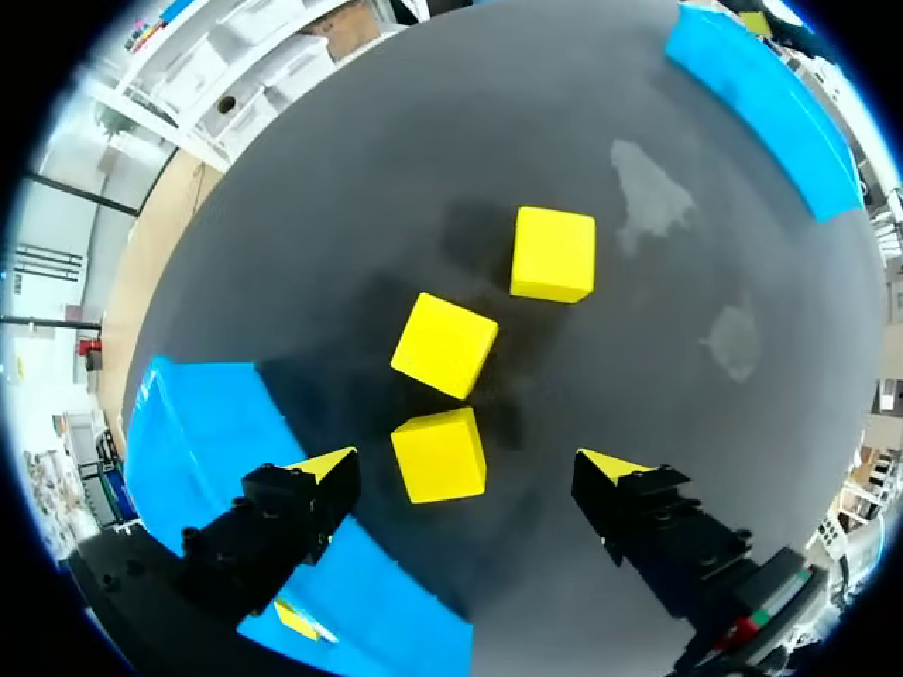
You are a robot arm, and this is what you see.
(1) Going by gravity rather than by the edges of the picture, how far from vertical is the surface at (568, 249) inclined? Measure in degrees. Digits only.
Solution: 89
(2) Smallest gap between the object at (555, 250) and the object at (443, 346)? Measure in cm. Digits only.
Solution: 1.6
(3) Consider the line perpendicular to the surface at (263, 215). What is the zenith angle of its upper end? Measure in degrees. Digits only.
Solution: 0
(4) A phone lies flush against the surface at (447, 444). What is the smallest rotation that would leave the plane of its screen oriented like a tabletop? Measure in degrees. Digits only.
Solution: 5
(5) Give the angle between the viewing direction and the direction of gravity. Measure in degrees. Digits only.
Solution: 9
